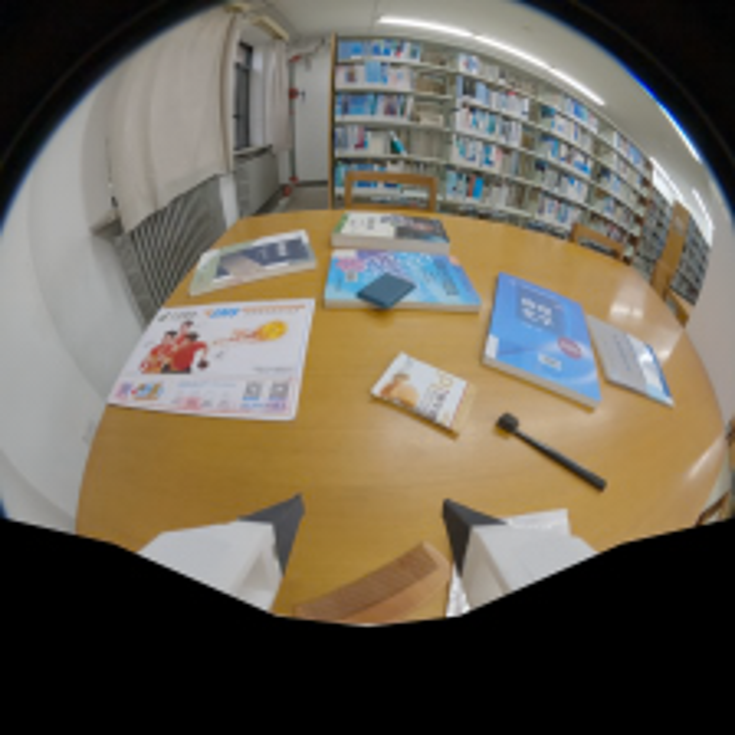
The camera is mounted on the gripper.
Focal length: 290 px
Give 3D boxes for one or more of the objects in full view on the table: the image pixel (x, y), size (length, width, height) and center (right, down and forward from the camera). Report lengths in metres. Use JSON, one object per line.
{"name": "black toothbrush", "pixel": [510, 421], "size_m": [0.174, 0.021, 0.016], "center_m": [0.214, 0.102, 0.259]}

